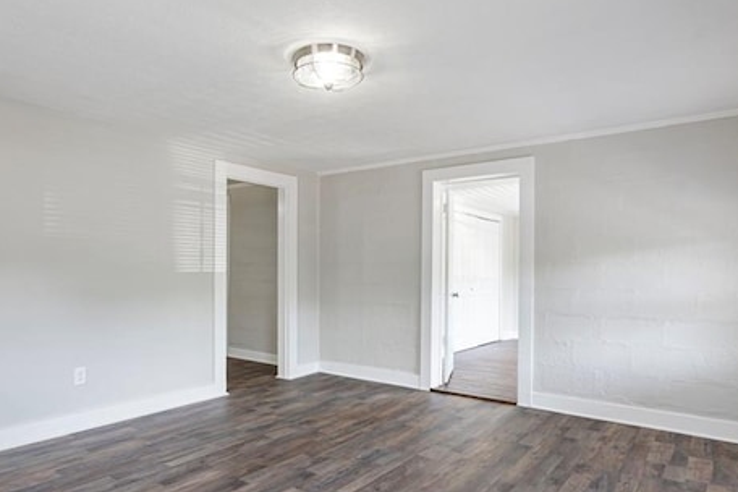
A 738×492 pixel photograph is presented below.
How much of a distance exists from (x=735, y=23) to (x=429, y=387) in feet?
12.3

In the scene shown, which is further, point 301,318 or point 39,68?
point 301,318

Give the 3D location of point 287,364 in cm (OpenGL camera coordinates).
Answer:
(-91, -133, -547)

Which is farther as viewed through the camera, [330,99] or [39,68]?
[330,99]

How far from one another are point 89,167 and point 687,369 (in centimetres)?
479

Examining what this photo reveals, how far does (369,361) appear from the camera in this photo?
5.51m

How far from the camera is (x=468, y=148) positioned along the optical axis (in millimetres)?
4807

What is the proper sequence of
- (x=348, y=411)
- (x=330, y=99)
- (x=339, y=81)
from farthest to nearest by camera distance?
(x=348, y=411), (x=330, y=99), (x=339, y=81)

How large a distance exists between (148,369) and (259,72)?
269 centimetres

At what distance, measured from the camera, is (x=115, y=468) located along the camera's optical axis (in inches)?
117

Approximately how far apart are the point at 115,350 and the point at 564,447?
3456mm

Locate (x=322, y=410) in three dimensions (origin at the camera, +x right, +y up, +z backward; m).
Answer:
(-0.41, -1.43, -4.29)

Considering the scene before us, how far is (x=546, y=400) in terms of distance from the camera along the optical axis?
4396 mm

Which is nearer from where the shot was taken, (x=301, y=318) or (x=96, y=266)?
(x=96, y=266)

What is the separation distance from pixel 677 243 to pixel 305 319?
366 cm

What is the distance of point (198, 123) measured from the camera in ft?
12.9

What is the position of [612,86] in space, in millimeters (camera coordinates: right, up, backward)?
(1505, 983, -3230)

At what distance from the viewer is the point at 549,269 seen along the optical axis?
4442 millimetres

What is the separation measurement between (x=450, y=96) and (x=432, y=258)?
209 cm

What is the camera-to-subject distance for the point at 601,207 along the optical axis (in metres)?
4.24

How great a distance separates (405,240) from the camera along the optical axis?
5339 mm

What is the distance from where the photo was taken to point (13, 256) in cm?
331

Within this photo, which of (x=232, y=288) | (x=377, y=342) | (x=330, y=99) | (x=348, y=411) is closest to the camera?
(x=330, y=99)
